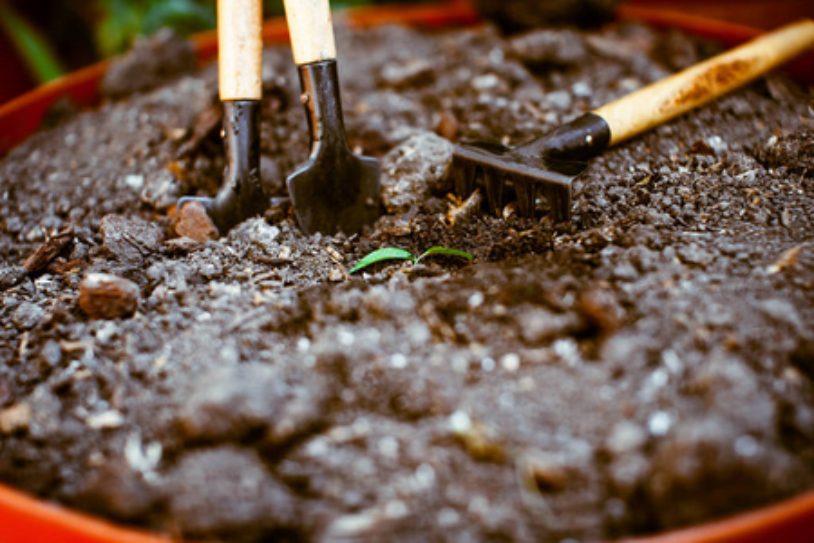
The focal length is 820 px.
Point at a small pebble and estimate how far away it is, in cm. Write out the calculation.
Position in the image: (107, 295)
Edges: (80, 294), (138, 299)
Span in pixels = √((138 − 80)² + (299 − 294)²) = 58 px
Real span ≈ 1.9 cm
Distance from the camera = focal length × real span / span in pixels = 820 × 1.9 / 58 = 26.9 cm
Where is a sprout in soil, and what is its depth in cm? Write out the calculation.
Position in the image: (407, 256)
Edges: (353, 266), (469, 254)
Span in pixels = √((469 − 353)² + (266 − 254)²) = 117 px
Real span ≈ 4.1 cm
Distance from the camera = focal length × real span / span in pixels = 820 × 4.1 / 117 = 28.7 cm
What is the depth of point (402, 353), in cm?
24.4
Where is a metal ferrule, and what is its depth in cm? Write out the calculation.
Position in the image: (322, 105)
Edges: (315, 62), (330, 149)
Span in pixels = √((330 − 315)² + (149 − 62)²) = 88 px
Real span ≈ 3.3 cm
Distance from the camera = focal length × real span / span in pixels = 820 × 3.3 / 88 = 30.8 cm
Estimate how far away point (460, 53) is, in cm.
42.3
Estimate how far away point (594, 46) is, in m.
0.404
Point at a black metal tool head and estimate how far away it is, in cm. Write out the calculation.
Position in the image: (331, 163)
Edges: (317, 62), (342, 230)
Span in pixels = √((342 − 317)² + (230 − 62)²) = 170 px
Real span ≈ 6.6 cm
Distance from the camera = focal length × real span / span in pixels = 820 × 6.6 / 170 = 31.8 cm
